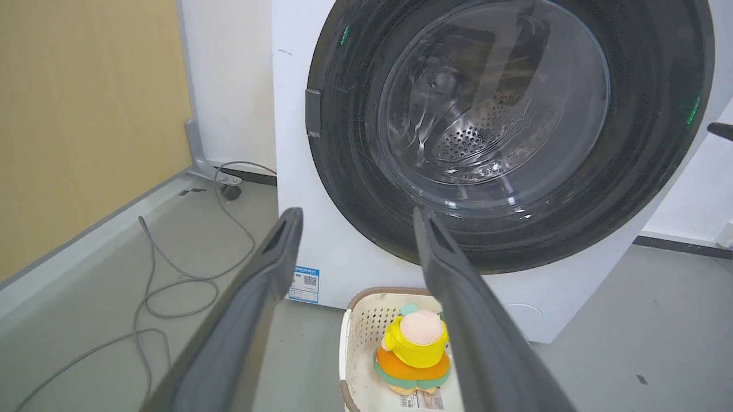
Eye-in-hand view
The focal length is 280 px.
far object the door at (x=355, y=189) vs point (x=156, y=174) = Point (x=156, y=174)
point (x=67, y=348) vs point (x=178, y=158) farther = Point (x=178, y=158)
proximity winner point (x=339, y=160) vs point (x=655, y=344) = Point (x=339, y=160)
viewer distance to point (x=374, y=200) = 44.0 cm
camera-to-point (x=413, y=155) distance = 46.2 cm
